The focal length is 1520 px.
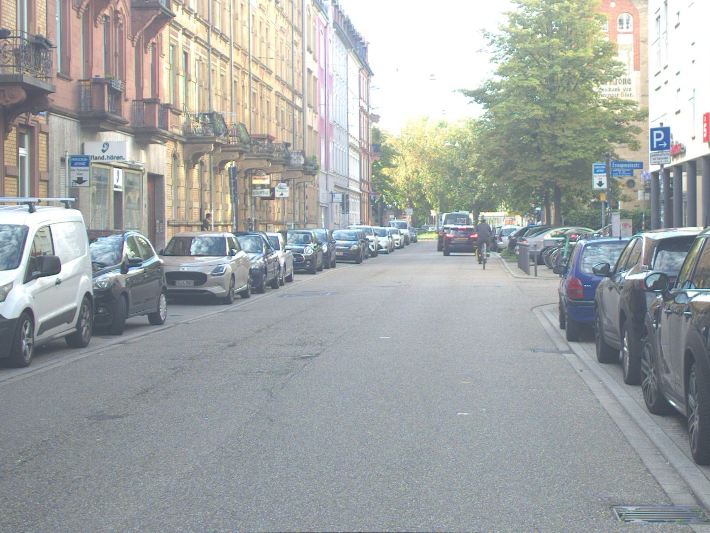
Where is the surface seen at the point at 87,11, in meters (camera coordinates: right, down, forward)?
(-6.51, -6.15, 36.97)

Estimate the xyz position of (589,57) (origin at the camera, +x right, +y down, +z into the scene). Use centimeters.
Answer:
(959, -848, 6231)

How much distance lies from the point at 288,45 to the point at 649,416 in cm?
6400

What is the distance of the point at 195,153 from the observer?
50798 mm

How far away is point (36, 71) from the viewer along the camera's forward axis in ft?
96.8

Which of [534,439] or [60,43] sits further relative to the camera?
[60,43]

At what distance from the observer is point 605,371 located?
647 inches

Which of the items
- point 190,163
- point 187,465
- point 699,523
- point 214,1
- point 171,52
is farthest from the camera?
point 214,1

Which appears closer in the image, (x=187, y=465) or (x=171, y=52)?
(x=187, y=465)

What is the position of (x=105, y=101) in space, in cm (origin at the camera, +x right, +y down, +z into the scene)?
(-621, -408, 3789)

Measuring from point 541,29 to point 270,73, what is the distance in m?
12.8

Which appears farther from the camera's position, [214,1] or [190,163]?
[214,1]

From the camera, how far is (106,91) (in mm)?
37346

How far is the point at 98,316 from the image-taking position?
64.1 ft

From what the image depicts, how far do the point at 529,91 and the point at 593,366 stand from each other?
154ft

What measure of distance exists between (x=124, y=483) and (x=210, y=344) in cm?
1027

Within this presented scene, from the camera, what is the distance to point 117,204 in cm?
4077

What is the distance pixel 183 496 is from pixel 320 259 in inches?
1592

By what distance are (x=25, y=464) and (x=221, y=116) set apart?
140ft

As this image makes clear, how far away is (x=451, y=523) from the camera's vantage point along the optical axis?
312 inches

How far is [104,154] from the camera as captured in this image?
3495 cm

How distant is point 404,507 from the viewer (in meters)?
8.37

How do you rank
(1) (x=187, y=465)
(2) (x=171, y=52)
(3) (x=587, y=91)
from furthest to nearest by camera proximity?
(3) (x=587, y=91) > (2) (x=171, y=52) > (1) (x=187, y=465)
